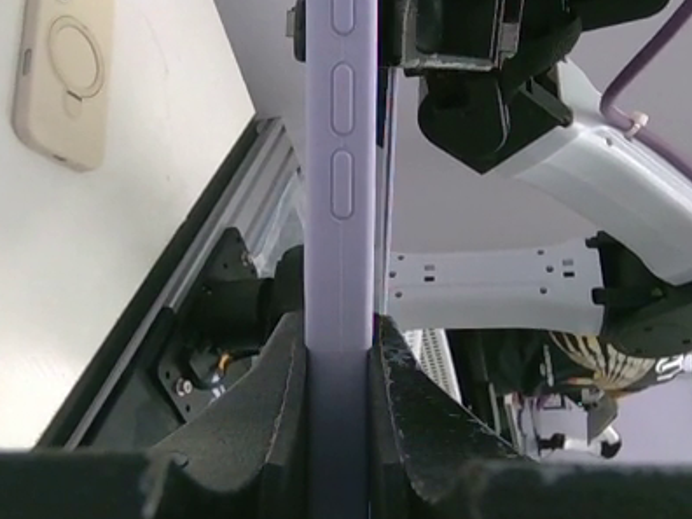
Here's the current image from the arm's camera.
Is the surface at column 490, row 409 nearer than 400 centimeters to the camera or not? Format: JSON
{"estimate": true}
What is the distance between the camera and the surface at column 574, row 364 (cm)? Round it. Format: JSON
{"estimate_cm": 237}
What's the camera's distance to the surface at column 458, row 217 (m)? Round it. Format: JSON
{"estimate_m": 0.90}
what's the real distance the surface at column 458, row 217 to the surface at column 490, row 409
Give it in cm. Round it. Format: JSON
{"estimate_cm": 125}
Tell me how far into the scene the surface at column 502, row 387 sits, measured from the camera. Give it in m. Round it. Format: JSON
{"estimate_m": 2.28}
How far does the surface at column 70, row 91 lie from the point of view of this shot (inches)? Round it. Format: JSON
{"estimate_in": 18}
